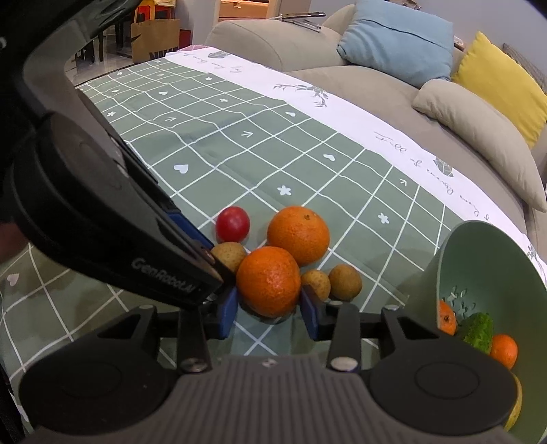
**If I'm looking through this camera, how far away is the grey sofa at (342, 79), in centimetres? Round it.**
The camera is 55 centimetres from the grey sofa at (342, 79).

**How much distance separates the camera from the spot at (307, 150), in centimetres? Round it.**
That's 30 centimetres.

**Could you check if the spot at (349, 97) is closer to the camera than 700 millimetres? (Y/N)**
Y

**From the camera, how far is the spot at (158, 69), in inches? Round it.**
About 17 inches.

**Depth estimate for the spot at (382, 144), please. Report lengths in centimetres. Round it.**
36 centimetres or so.

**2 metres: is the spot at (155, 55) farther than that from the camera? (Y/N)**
N

